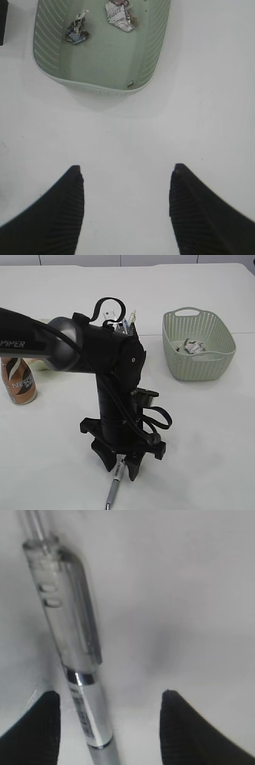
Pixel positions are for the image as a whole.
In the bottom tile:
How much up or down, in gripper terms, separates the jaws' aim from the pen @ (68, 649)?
up by 3.0 centimetres

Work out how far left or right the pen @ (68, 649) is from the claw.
left by 1.4 centimetres

